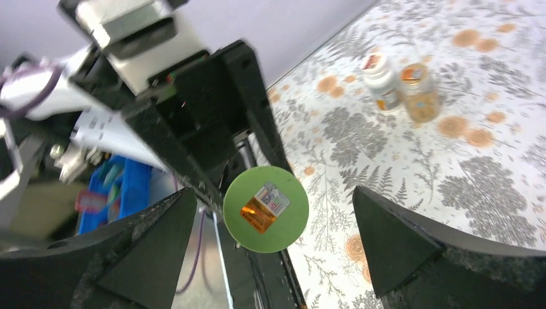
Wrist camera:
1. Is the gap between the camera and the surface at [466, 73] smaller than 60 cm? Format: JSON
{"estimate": true}
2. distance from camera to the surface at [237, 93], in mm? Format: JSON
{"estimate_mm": 204}
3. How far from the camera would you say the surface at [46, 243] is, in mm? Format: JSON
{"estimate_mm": 1926}
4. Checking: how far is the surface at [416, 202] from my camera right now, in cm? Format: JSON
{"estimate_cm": 40.9}
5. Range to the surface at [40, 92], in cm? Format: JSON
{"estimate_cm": 34.6}
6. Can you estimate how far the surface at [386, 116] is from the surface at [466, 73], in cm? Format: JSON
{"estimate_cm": 14.0}
